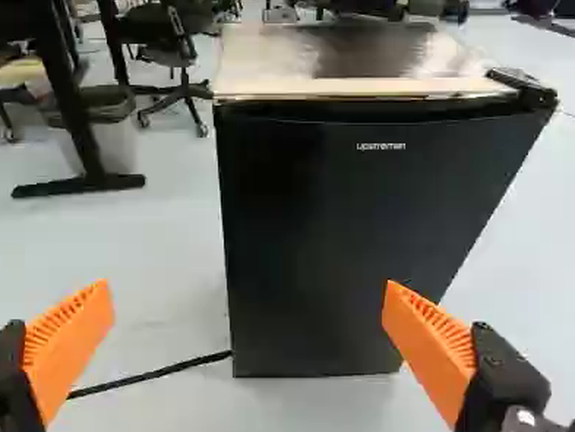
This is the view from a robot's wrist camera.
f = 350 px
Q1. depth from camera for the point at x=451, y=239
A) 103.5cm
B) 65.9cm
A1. B)

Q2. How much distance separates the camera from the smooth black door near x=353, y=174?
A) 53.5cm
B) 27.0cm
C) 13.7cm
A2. A)

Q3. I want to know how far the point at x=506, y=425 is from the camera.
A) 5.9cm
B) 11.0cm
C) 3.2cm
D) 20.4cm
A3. B)

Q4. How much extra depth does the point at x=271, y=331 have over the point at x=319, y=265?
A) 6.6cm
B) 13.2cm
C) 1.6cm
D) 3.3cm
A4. B)

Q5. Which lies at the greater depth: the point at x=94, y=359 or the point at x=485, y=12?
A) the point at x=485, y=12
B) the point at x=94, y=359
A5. A)

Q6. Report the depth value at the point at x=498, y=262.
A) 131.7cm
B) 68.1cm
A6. A)

